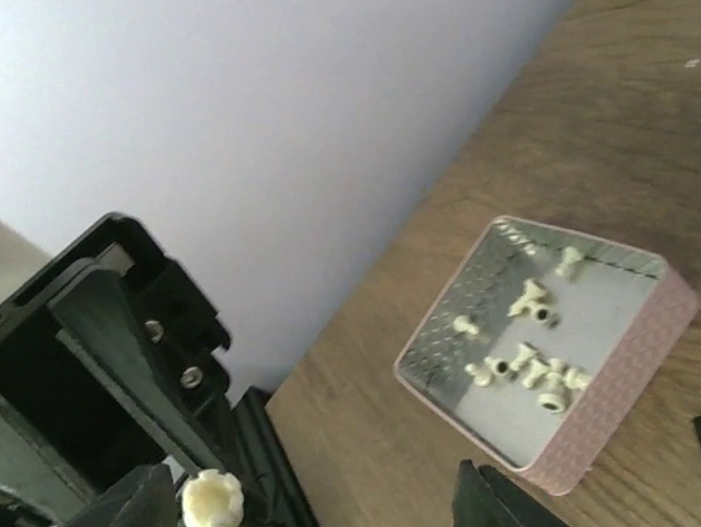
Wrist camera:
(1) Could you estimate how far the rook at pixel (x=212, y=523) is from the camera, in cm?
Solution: around 10.1 centimeters
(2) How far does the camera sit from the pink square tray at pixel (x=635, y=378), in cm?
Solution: around 39.3 centimeters
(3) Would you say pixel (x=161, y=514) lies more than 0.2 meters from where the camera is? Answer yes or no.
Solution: no
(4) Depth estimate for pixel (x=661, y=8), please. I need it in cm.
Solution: around 58.9 centimeters
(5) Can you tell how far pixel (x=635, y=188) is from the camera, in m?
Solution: around 0.496 meters
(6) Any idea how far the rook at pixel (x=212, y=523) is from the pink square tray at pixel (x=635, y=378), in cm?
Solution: around 36.2 centimeters
